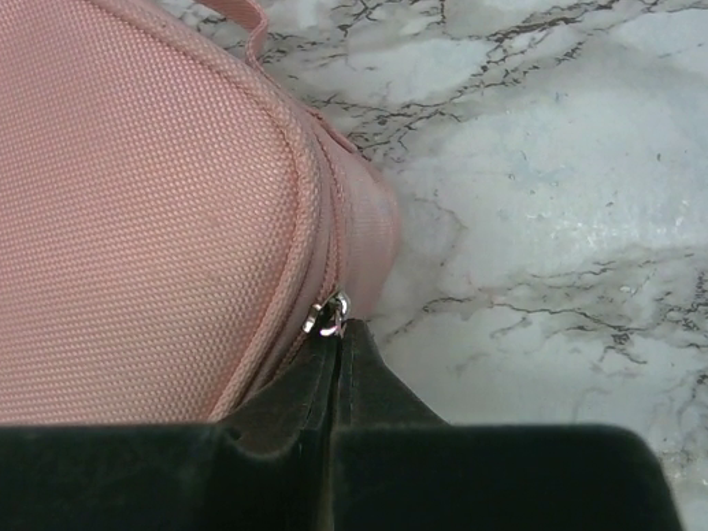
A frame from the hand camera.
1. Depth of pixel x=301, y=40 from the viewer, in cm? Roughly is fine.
It's 23 centimetres away.
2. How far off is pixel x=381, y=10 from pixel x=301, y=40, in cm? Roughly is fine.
4 centimetres or so.
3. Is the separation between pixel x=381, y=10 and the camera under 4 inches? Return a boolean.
false
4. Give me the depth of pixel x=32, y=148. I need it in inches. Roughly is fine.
That's 5 inches.
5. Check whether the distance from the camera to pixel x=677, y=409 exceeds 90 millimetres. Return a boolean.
true
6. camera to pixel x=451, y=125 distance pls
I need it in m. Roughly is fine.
Roughly 0.21 metres from the viewpoint.
